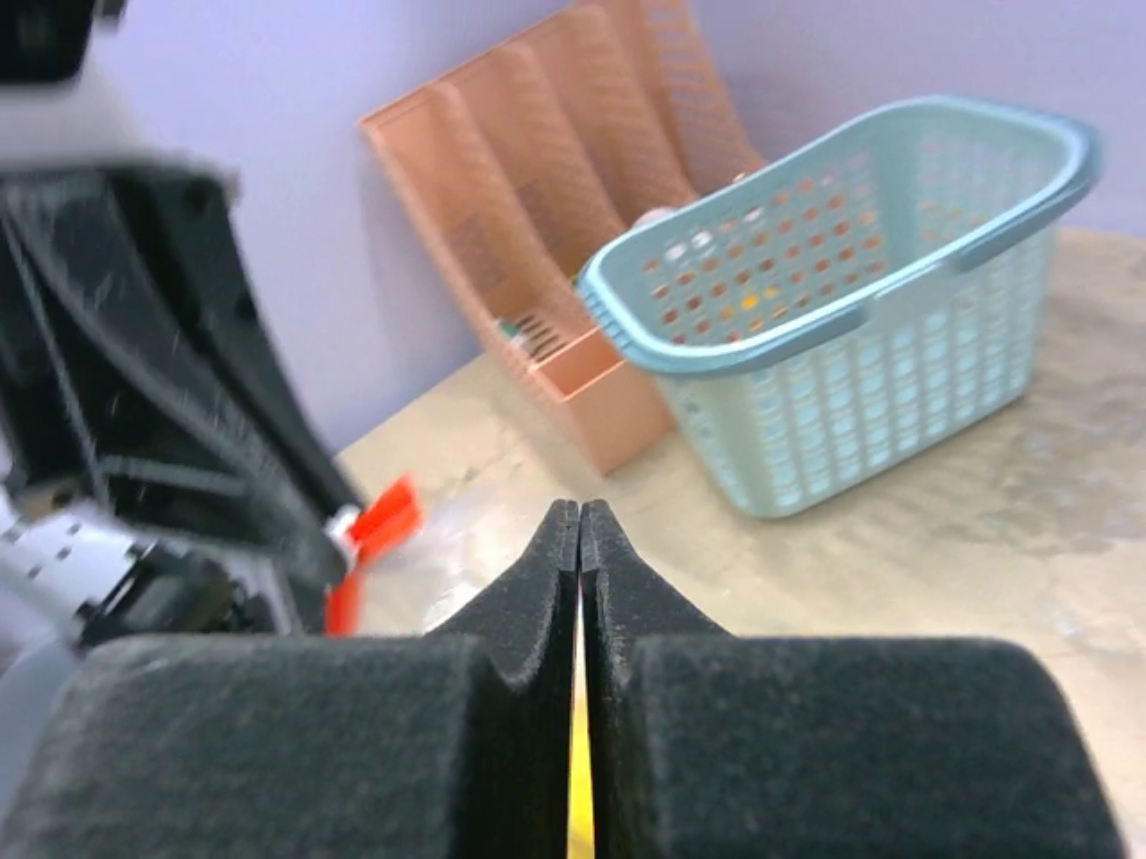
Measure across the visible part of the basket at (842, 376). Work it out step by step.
True span ≈ 23.5 cm
Opposite edges: (804, 145), (948, 436)
Span in the image = √((948 − 804)² + (436 − 145)²) = 325 px
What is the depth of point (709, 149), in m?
0.776
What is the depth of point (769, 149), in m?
0.877
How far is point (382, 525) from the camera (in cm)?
19.0
